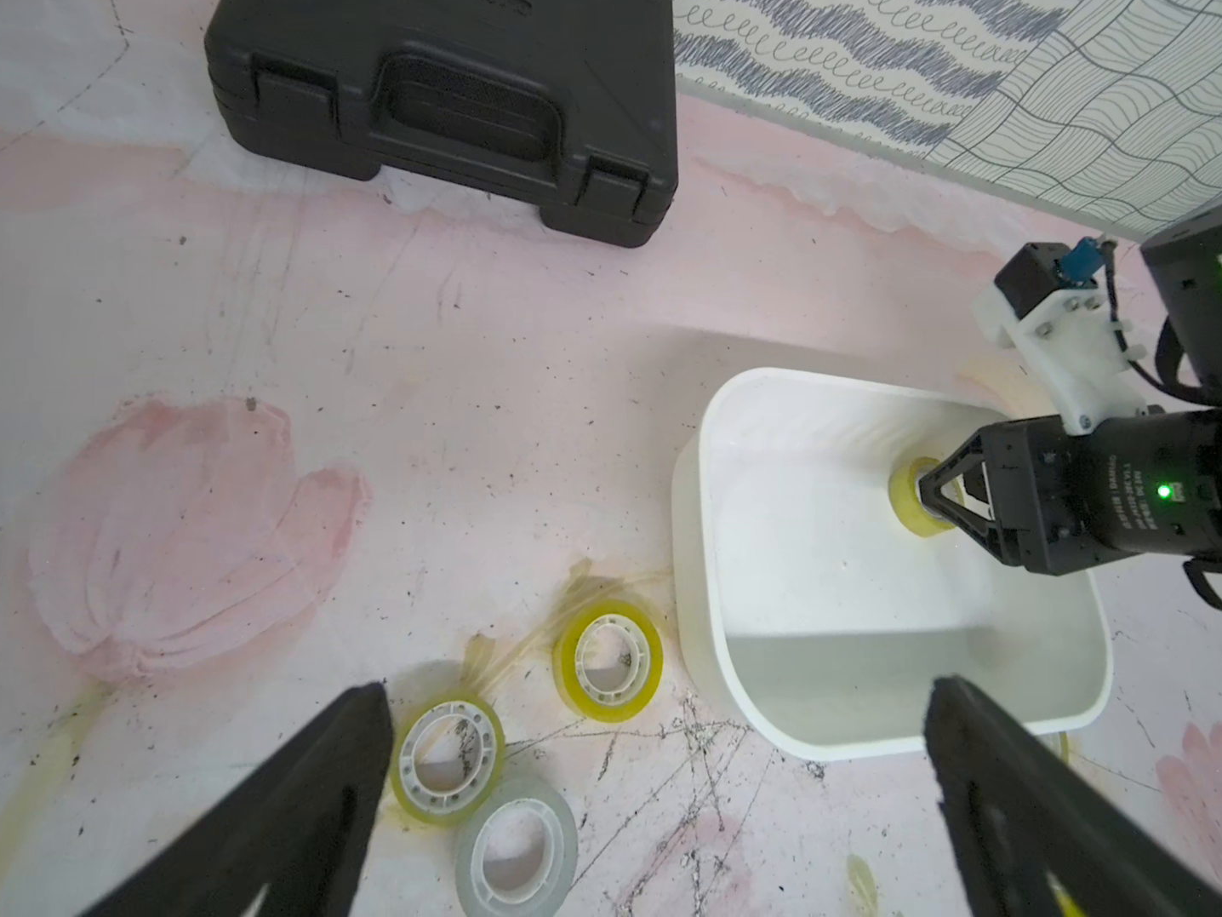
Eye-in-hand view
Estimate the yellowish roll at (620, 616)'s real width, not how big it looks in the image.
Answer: 5.0 centimeters
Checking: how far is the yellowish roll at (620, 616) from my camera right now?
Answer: 26.8 centimeters
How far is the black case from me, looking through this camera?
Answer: 29.5 centimeters
